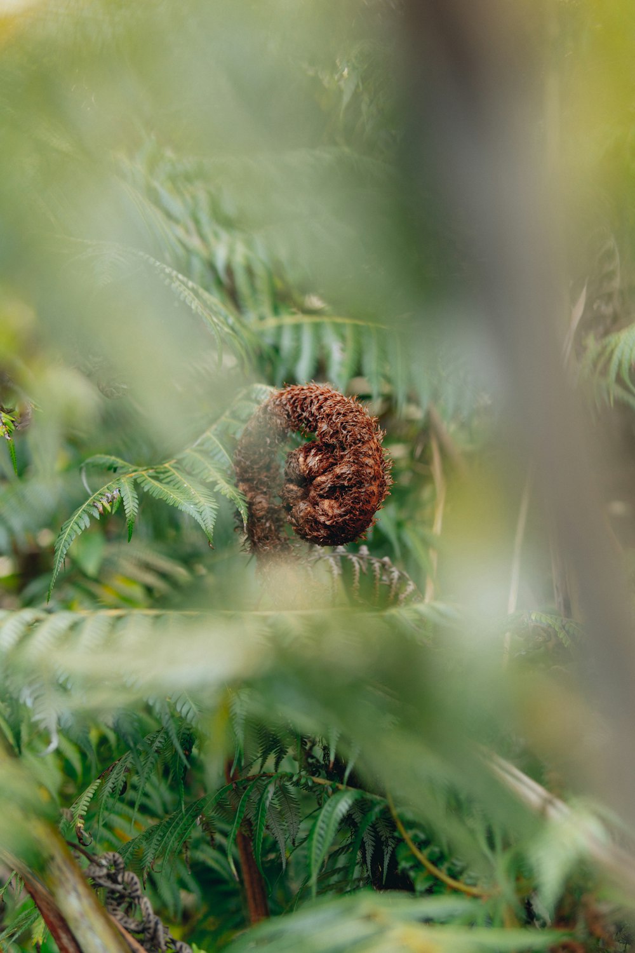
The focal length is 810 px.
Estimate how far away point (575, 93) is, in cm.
24.9
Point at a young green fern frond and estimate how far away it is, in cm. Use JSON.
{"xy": [169, 480], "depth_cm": 45.9}
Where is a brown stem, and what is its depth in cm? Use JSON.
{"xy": [249, 870], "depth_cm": 54.1}
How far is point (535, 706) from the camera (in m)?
0.27
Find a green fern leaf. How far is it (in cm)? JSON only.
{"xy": [82, 523], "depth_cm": 42.0}
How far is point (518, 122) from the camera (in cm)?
22.9
